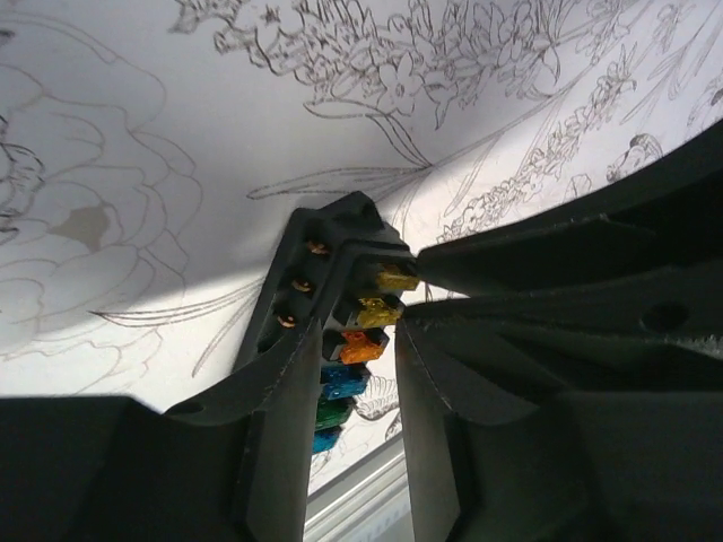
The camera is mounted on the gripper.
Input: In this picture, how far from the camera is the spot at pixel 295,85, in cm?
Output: 12.8
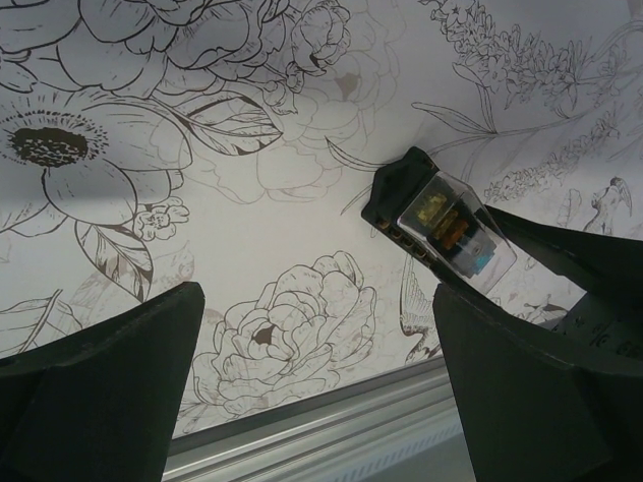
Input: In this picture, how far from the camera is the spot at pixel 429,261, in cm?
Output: 25.4
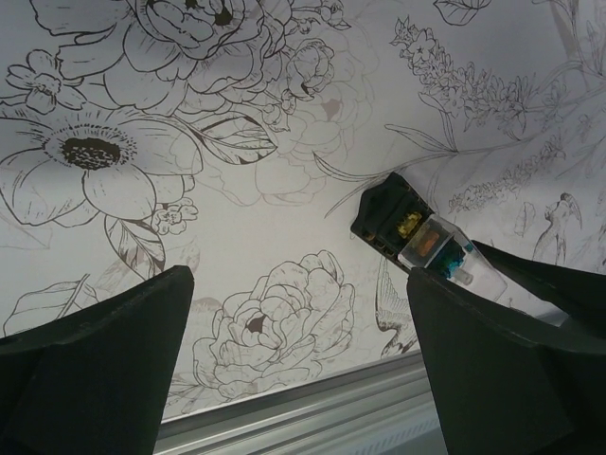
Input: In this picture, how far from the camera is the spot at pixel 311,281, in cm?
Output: 27.2
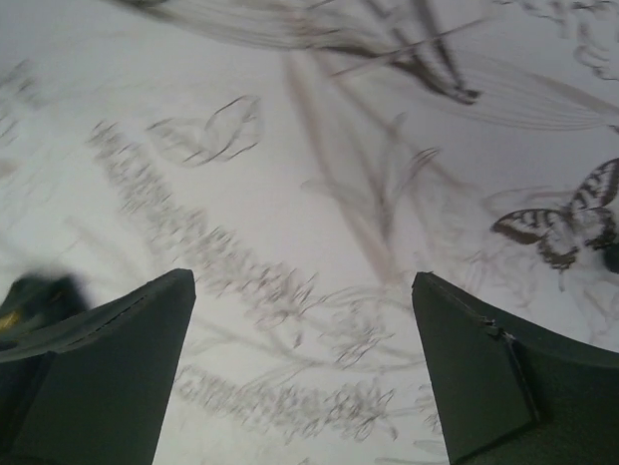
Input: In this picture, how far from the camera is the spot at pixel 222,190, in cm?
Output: 23.8
